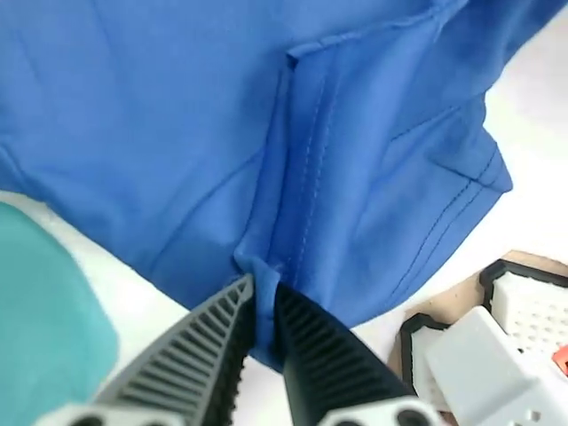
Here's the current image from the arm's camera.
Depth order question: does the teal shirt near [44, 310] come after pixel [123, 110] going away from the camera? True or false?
true

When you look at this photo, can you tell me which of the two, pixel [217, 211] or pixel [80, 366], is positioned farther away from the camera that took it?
pixel [80, 366]

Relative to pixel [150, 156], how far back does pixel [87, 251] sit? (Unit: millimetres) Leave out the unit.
31

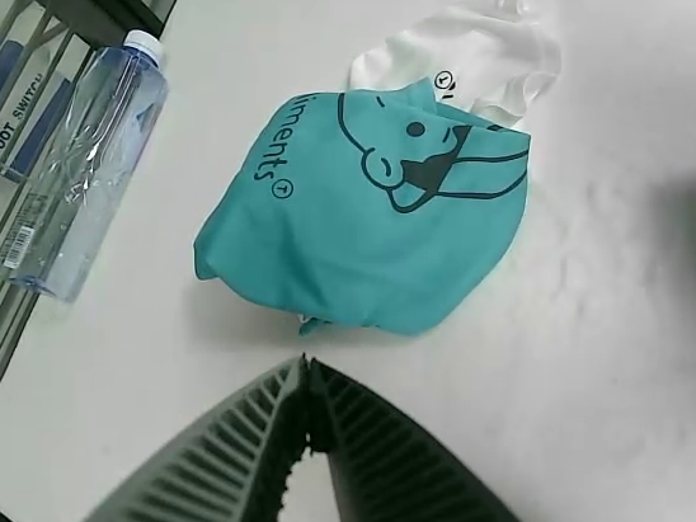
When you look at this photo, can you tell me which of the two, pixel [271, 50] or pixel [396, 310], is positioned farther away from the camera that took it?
pixel [271, 50]

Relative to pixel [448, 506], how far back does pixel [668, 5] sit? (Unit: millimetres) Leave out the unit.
241

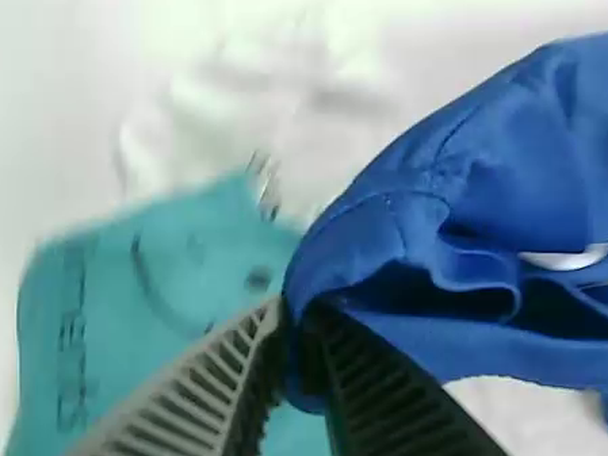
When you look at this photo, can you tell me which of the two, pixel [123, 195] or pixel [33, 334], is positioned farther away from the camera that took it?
pixel [123, 195]

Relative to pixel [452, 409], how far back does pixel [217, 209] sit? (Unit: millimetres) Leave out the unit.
173

